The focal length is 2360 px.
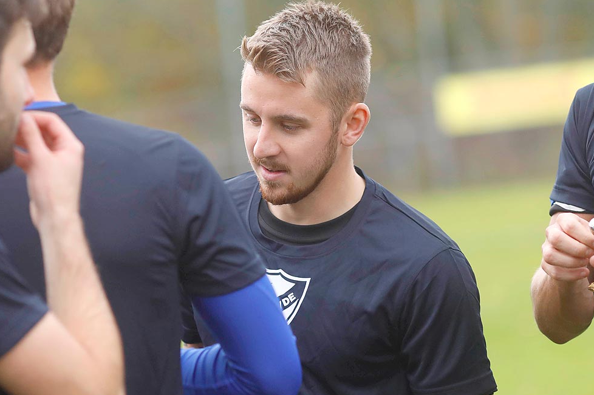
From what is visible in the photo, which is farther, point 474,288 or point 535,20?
point 535,20

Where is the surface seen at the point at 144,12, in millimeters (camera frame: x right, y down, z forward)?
(-4234, -5125, 65609)

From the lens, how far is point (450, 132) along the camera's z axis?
2207 inches

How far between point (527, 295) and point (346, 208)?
844 inches

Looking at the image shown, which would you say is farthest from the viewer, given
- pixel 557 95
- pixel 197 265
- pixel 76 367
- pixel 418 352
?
pixel 557 95

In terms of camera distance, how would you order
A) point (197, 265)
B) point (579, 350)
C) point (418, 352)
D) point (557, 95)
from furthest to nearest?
1. point (557, 95)
2. point (579, 350)
3. point (418, 352)
4. point (197, 265)

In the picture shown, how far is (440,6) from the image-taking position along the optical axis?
58127 mm

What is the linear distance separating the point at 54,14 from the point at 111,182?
0.42 meters

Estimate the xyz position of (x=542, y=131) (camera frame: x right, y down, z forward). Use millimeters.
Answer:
(5724, -1539, 55223)

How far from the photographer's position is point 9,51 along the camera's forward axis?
4444 millimetres

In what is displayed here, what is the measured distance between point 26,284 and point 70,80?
207ft

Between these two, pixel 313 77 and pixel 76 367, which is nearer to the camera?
pixel 76 367

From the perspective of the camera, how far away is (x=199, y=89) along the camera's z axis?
2525 inches

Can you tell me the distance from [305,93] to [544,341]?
17.4 meters

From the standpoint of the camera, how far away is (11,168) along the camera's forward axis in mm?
4815

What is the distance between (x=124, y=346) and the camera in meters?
4.82

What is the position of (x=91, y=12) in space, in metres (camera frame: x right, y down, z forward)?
(-5.68, -5.11, 65.36)

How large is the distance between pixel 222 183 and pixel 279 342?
39 centimetres

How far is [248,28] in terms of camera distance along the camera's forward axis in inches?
2337

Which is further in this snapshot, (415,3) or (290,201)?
(415,3)

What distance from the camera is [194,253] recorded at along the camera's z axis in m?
5.01

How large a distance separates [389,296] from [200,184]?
5.52 feet

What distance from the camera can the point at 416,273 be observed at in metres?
6.59
